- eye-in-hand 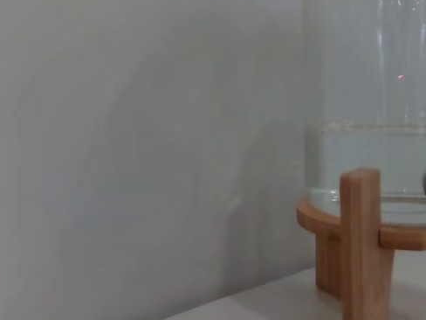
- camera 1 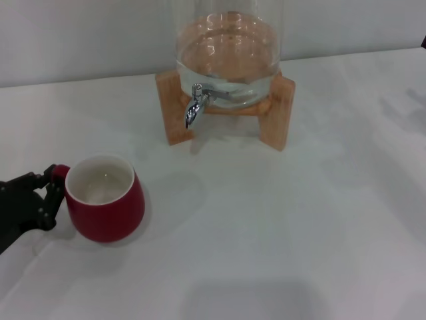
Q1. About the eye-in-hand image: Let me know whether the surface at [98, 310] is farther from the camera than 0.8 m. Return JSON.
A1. {"result": false}

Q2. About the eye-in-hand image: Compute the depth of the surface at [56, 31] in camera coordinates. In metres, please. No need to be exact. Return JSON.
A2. {"result_m": 0.39}

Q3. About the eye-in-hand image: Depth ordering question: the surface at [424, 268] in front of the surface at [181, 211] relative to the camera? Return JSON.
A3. {"result": false}

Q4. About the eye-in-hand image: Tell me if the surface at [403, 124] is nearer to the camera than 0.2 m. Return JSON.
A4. {"result": false}

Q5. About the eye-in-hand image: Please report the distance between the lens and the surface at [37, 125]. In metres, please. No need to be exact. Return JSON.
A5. {"result_m": 0.39}

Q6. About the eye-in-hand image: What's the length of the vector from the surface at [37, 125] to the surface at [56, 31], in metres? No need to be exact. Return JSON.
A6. {"result_m": 0.07}

